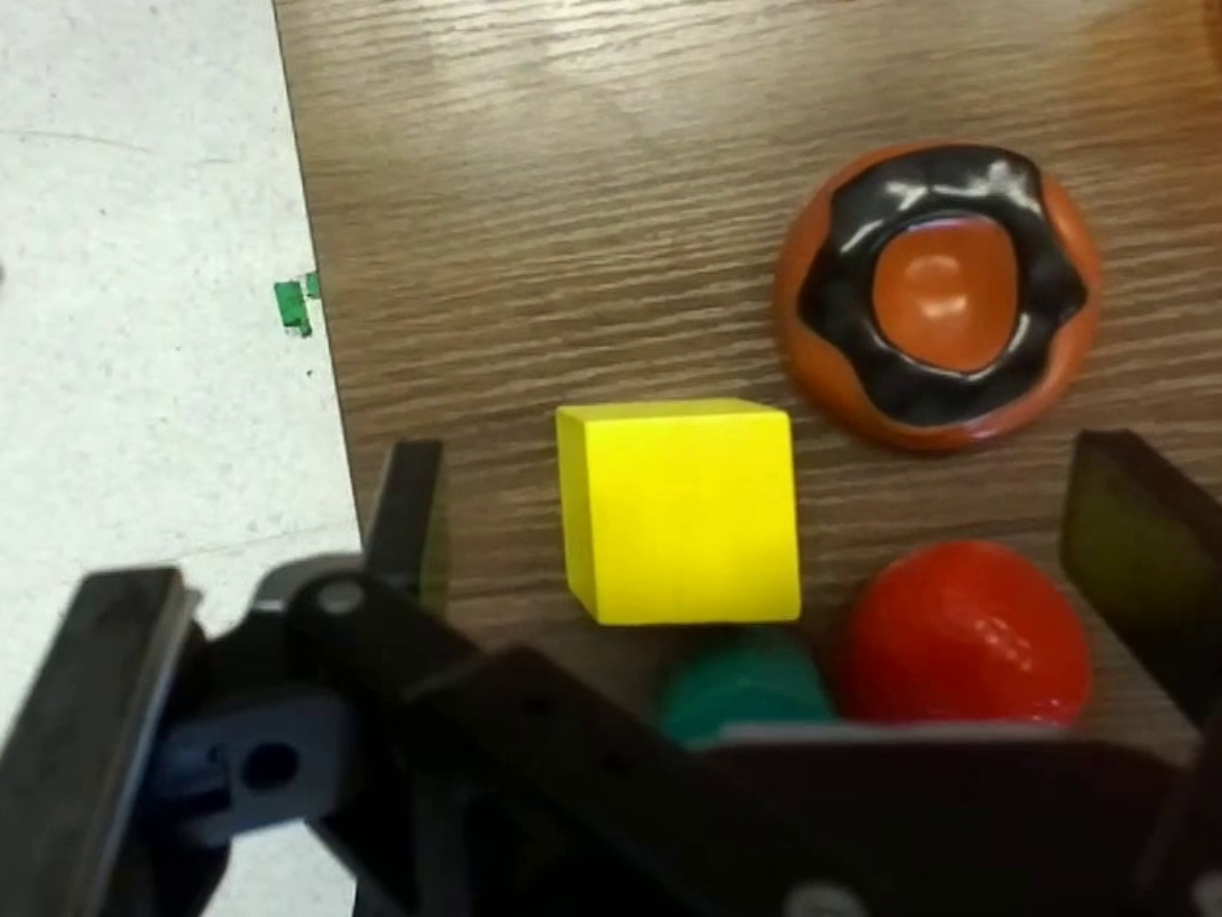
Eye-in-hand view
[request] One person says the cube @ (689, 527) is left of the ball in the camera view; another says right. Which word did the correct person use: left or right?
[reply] left
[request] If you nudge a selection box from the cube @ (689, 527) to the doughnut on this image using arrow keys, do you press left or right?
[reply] right
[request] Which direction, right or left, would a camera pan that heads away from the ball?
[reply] left
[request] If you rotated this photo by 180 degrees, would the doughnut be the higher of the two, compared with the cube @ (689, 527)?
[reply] no
